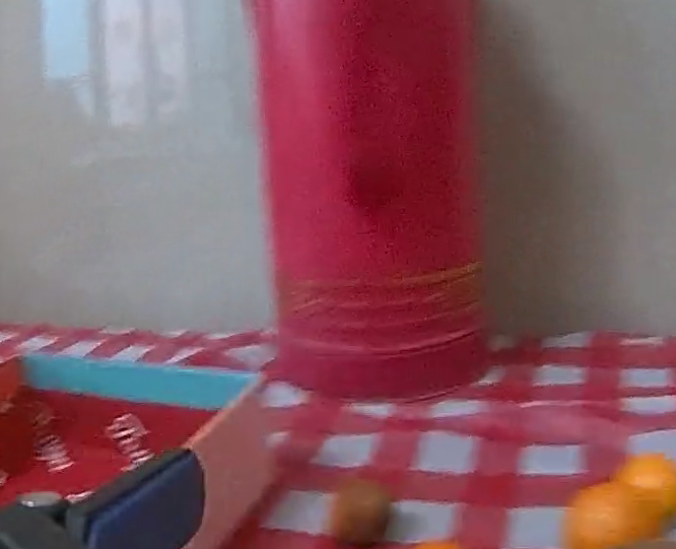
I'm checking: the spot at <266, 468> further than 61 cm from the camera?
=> Nope
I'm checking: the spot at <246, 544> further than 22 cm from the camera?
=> Yep
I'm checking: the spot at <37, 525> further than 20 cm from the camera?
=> Nope
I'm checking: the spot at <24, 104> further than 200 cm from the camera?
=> Nope
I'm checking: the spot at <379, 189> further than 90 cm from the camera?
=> Nope
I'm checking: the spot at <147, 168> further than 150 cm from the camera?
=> Nope
